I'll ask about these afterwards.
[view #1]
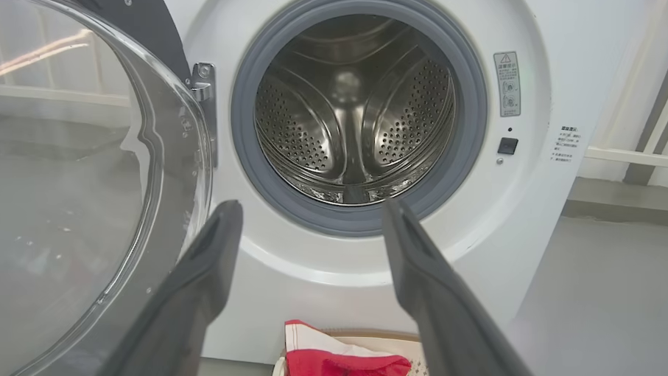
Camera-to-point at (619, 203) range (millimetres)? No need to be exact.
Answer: 1383 millimeters.
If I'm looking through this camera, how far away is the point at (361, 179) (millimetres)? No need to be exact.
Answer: 538 millimeters.
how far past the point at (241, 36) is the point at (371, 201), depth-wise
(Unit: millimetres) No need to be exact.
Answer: 128 millimeters.
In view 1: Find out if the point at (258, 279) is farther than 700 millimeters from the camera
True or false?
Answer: False.
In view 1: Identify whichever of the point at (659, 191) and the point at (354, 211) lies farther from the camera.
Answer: The point at (659, 191).
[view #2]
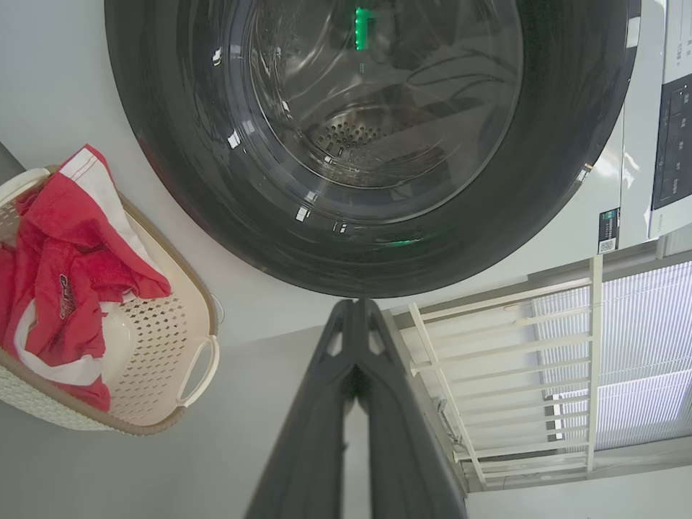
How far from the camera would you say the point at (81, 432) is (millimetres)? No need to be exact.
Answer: 434 millimeters.
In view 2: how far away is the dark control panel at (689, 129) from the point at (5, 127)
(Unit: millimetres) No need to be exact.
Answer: 786 millimeters.
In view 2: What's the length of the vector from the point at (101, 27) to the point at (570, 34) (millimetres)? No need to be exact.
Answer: 436 millimeters.
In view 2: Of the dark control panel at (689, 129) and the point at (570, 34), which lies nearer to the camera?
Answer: The point at (570, 34).
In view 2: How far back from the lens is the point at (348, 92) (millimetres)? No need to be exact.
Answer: 389 millimeters.
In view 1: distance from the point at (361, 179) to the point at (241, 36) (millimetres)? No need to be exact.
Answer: 262 millimeters.
